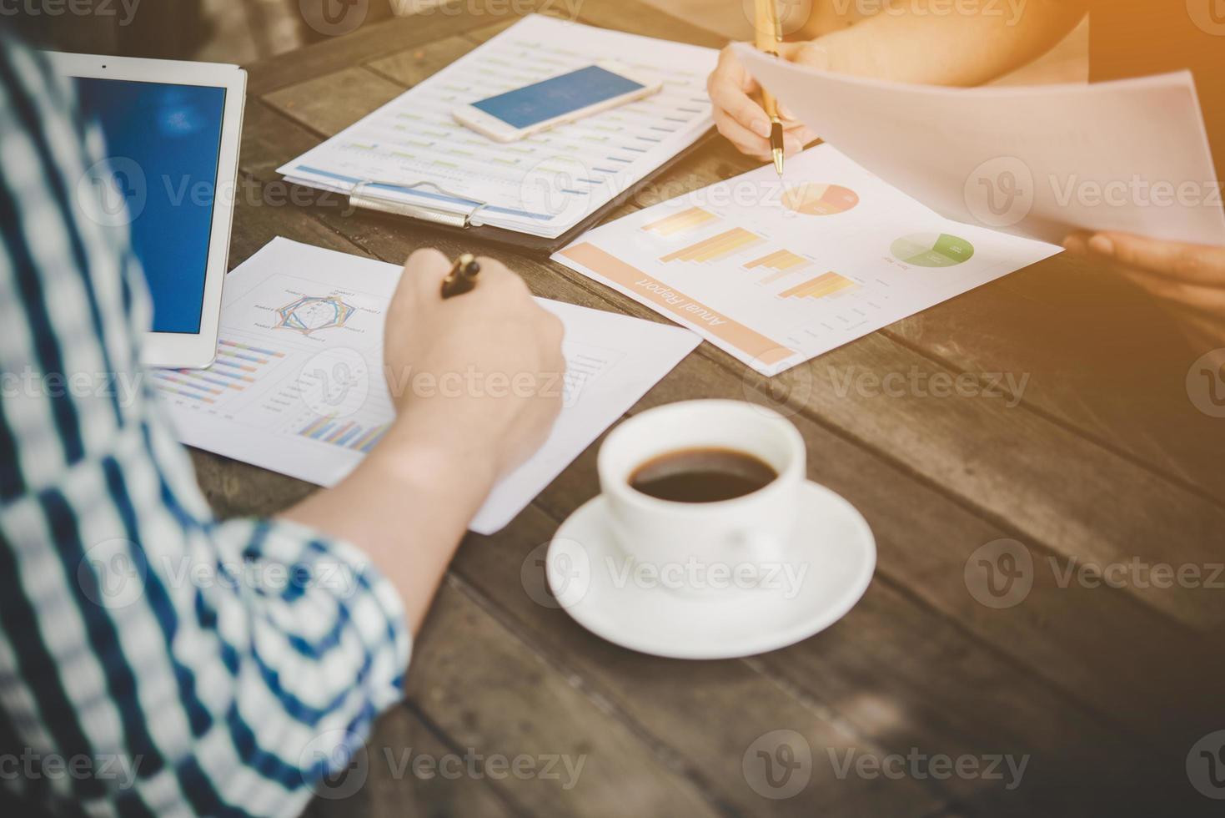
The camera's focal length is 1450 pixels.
Input: Identify the one closer to the camera: the white tablet or the white smartphone.
Output: the white tablet
Input: Identify the one closer to the camera: the white saucer or the clipboard.
Output: the white saucer
Input: Identify the one closer to the camera: the white coffee cup or the metal clipboard clip.
Output: the white coffee cup
Input: Identify the one closer to the camera: pixel 1054,604 or pixel 217,214.
Output: pixel 1054,604
Input: Identify the one closer to the camera: pixel 66,566 or pixel 249,352.
Output: pixel 66,566
Input: Please give distance of the white coffee cup at 705,522 from pixel 1054,604.
Output: 16.3 cm
